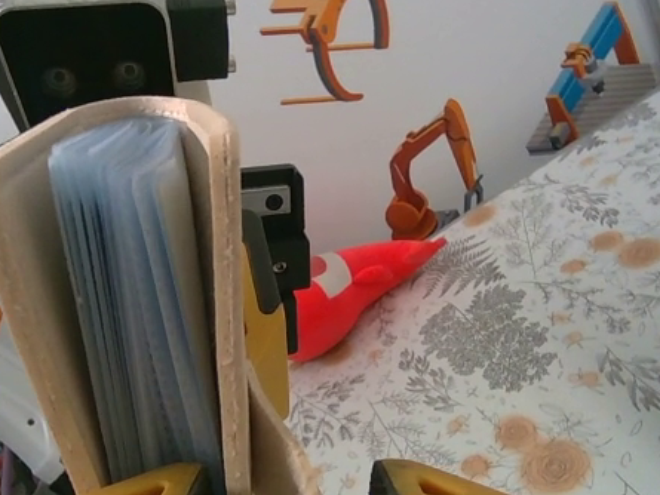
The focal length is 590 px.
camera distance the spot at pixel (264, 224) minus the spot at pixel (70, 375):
12.7 centimetres
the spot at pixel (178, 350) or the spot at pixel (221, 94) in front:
The spot at pixel (178, 350)
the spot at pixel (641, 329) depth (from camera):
45.6 centimetres
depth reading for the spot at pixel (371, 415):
53.3 centimetres
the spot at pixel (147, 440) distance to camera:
8.4 centimetres
